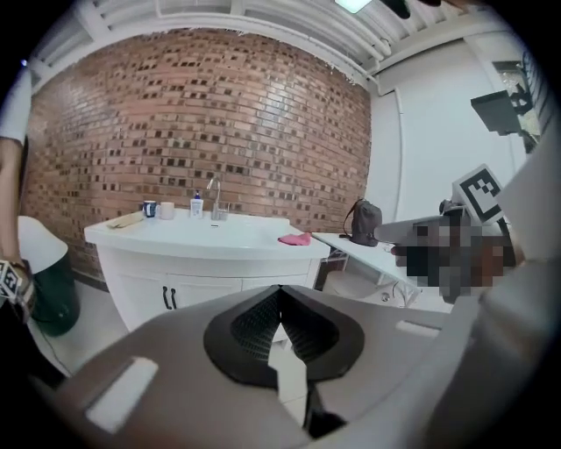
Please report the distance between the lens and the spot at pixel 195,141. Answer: 678 millimetres
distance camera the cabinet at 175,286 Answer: 404 millimetres
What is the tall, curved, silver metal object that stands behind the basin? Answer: A faucet
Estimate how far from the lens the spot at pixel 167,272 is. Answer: 383 millimetres
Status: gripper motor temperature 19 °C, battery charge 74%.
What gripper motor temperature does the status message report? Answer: 19 °C
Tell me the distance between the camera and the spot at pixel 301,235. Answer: 681 millimetres
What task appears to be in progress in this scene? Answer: The gripper appears to be facing a washbasin area, but no specific task can be confirmed from this image.
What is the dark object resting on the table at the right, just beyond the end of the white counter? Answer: It appears to be a dark backpack.
